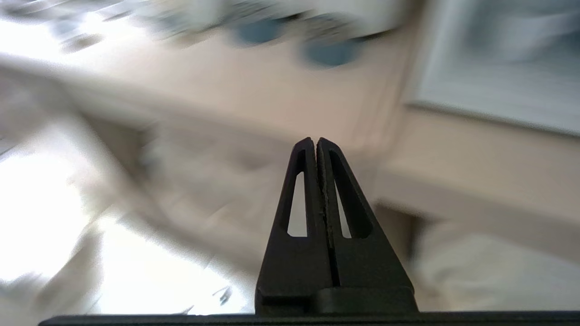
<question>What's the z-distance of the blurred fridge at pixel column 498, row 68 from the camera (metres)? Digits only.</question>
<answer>0.440</answer>
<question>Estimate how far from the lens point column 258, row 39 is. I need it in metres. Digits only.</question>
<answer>0.643</answer>
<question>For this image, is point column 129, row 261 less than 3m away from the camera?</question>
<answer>Yes.</answer>
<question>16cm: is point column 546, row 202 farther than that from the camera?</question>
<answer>Yes.</answer>
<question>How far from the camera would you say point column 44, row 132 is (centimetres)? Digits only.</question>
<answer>99.0</answer>
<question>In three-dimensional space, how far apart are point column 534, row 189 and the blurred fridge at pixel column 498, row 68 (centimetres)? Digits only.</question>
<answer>19.2</answer>
